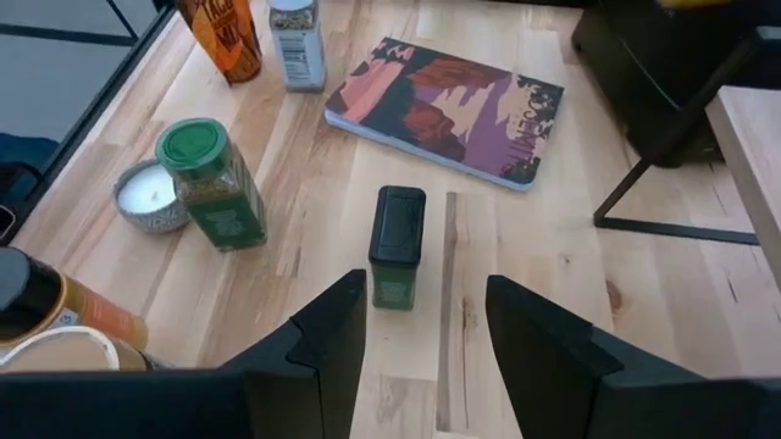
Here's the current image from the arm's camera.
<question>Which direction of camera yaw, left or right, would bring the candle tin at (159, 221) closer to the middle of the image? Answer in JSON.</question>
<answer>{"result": "left"}</answer>
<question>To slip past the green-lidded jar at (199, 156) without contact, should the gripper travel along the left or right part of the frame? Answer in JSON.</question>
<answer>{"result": "right"}</answer>
